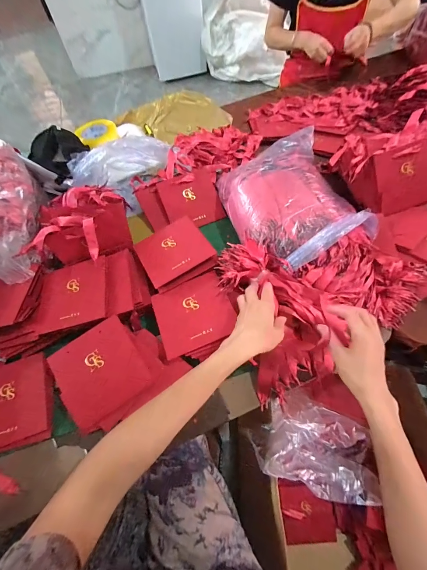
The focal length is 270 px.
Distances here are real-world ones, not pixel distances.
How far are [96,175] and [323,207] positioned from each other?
55.2 centimetres

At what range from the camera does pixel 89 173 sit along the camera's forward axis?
2.160 ft

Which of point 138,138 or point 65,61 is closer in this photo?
point 138,138

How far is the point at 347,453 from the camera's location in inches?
28.51

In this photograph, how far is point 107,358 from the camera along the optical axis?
1.518ft

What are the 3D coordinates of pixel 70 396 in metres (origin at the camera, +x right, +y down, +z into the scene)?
(-0.241, 0.189, 0.448)

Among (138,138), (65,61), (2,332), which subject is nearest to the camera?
(2,332)

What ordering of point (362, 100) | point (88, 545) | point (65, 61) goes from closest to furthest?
point (88, 545)
point (362, 100)
point (65, 61)

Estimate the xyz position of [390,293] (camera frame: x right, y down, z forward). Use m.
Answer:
(0.336, 0.016, 0.505)

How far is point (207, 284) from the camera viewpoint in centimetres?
51.8

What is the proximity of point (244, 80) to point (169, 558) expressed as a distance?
2.30 meters

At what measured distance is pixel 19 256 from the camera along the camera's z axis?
1.700 feet

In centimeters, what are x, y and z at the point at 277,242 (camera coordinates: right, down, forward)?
(12.6, -8.3, 52.0)

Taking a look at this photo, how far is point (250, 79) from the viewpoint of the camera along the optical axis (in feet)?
5.93

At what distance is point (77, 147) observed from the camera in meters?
0.77

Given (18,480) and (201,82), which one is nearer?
(18,480)

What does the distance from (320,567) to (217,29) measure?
8.574ft

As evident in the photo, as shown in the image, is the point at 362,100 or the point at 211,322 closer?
the point at 211,322

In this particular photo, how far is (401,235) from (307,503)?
2.432ft

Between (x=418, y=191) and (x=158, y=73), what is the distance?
2025mm

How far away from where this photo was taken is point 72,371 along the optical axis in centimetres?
45.3

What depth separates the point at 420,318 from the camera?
54.0 centimetres

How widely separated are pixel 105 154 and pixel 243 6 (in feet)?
6.40
